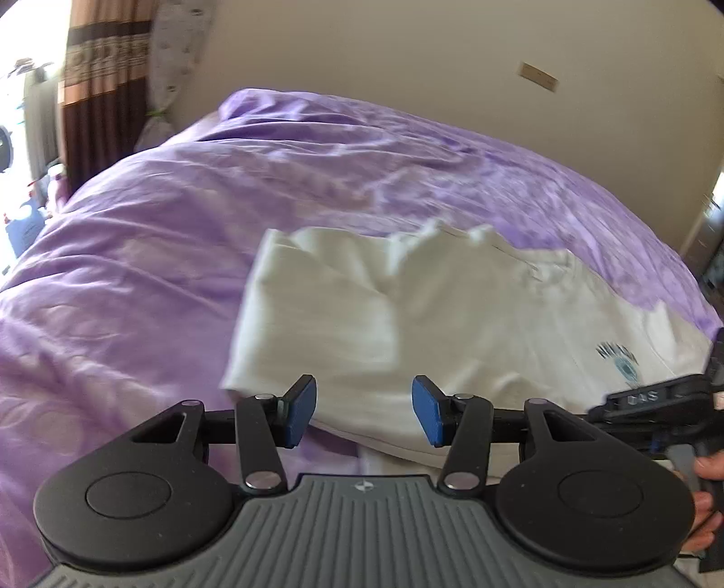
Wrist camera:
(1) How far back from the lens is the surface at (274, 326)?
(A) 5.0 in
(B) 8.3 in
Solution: B
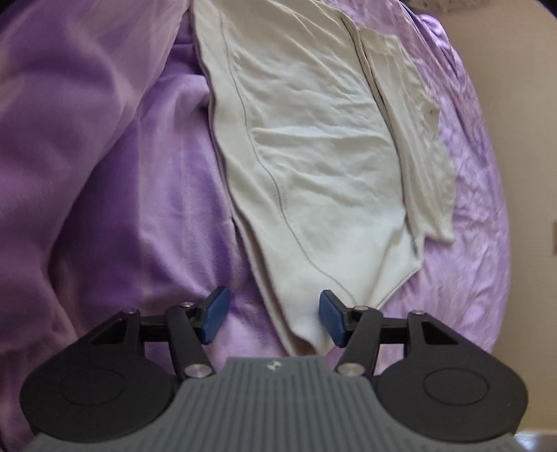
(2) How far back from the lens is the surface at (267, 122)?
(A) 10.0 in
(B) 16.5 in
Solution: A
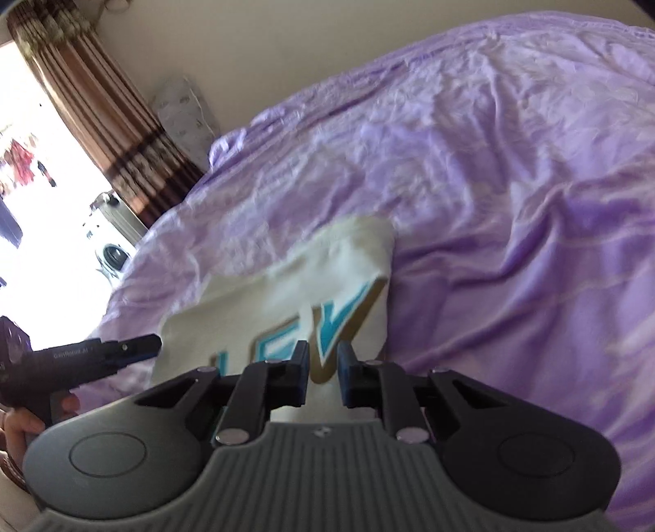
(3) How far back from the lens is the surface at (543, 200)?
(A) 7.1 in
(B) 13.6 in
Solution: A
